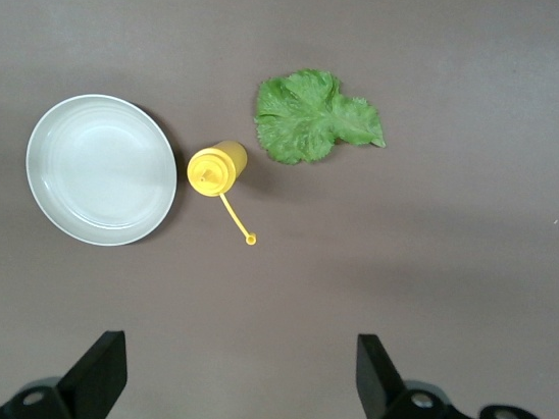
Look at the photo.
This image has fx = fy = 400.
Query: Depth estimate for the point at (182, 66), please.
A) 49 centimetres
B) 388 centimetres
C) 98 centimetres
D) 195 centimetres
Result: A
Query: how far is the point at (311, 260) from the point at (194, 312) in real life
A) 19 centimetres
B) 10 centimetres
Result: A
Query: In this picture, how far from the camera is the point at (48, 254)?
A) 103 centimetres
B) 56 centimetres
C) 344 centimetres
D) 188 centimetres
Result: B
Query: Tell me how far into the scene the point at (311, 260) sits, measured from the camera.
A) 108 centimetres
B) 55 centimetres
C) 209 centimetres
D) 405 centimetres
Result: B
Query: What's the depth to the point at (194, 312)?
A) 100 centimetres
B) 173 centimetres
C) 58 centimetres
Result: C
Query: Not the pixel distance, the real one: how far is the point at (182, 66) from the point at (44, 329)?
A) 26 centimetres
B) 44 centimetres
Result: B
